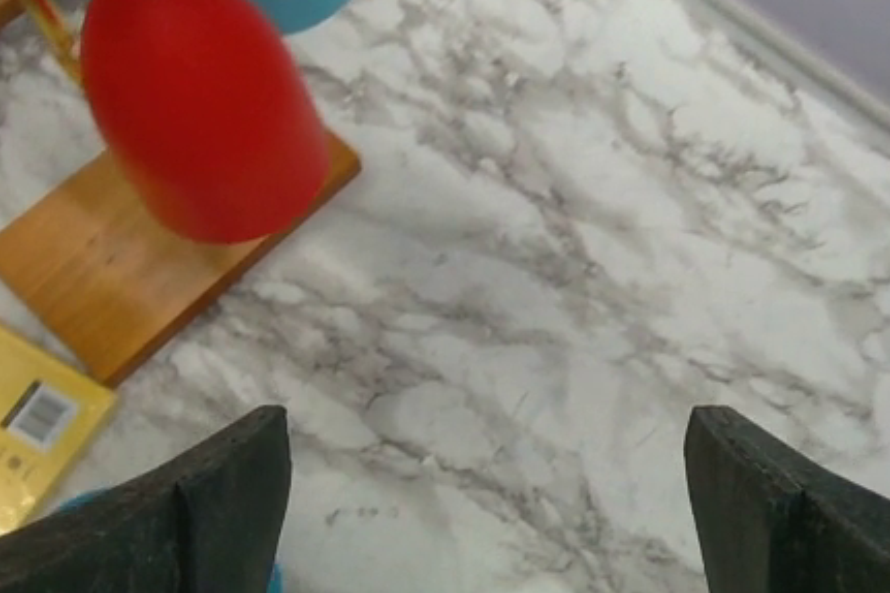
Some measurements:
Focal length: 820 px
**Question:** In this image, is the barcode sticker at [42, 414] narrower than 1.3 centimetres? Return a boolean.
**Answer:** False

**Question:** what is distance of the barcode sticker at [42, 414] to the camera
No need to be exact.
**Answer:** ~19 inches

